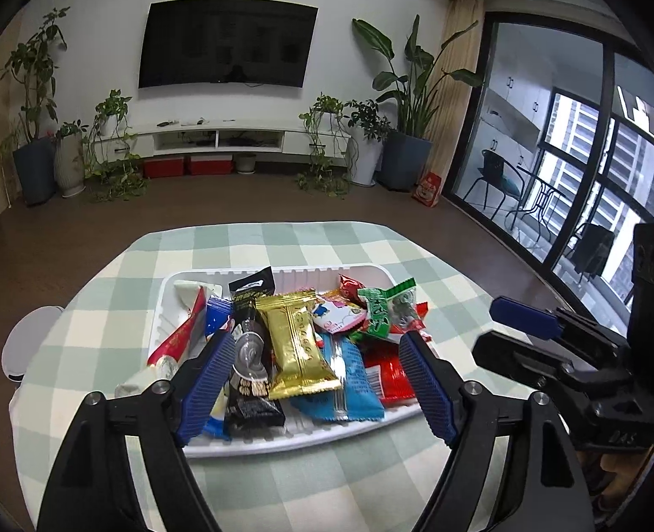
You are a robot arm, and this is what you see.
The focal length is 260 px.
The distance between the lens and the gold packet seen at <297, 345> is 210 millimetres.
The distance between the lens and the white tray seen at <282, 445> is 166 millimetres.
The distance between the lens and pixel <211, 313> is 245 millimetres.
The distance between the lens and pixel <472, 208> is 2607 millimetres.
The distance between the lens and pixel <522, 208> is 2376 millimetres.
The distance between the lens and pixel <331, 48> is 1711 millimetres.
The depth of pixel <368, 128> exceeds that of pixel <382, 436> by 1930 millimetres.
